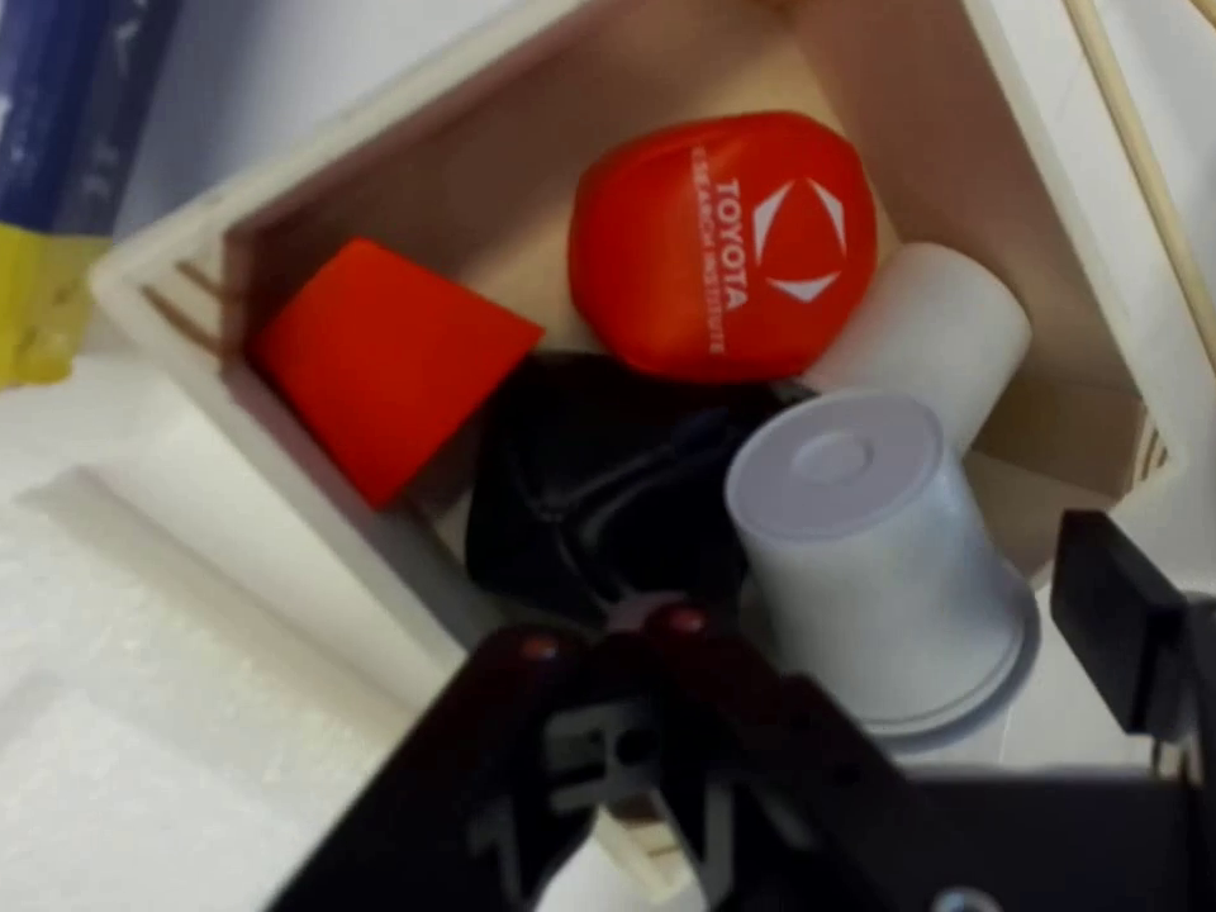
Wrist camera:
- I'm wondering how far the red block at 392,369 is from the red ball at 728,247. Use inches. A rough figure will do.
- ~2 in
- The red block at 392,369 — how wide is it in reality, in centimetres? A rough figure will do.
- ~3 cm
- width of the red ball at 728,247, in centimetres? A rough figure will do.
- ~6 cm
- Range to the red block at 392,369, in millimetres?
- ~147 mm
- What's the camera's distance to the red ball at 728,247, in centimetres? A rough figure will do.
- ~16 cm
